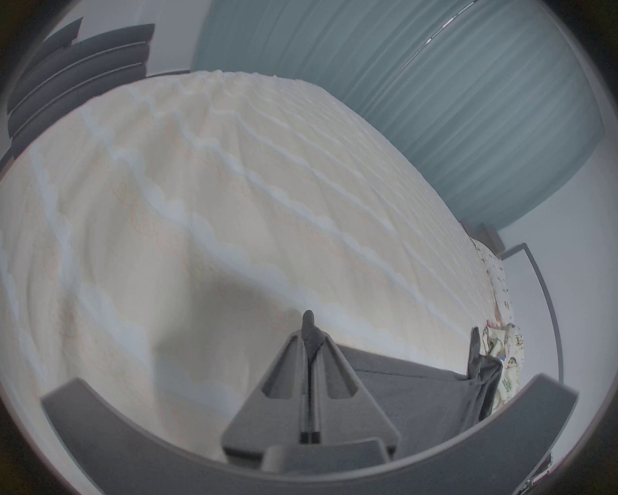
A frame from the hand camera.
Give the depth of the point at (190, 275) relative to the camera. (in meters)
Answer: 0.085 m.
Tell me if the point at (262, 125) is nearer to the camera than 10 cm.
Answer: No.
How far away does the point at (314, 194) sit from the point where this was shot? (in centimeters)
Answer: 17.7 cm.
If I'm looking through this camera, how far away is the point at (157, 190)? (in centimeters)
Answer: 9.3 cm.
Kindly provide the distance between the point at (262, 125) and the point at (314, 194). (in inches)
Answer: 5.5 in.
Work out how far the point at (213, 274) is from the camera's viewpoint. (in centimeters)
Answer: 9.2 cm.
